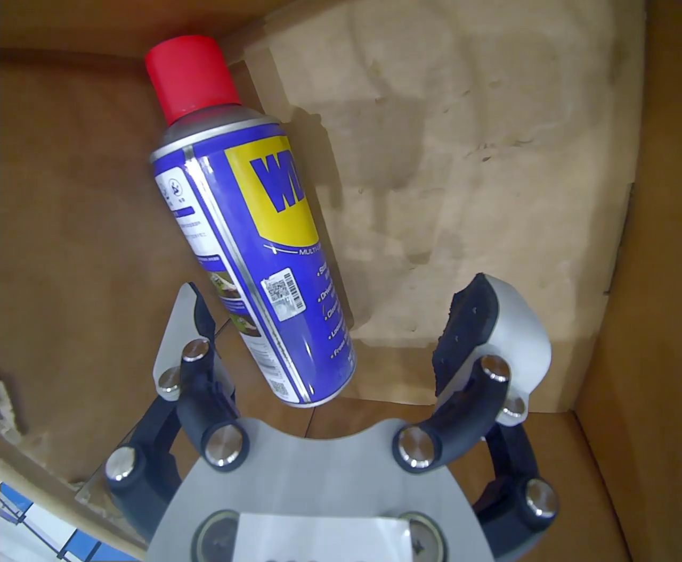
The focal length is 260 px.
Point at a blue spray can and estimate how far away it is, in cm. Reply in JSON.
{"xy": [256, 250], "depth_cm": 11.1}
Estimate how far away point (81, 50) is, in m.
0.086
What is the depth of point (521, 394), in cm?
7.3
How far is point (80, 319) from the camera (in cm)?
8.9
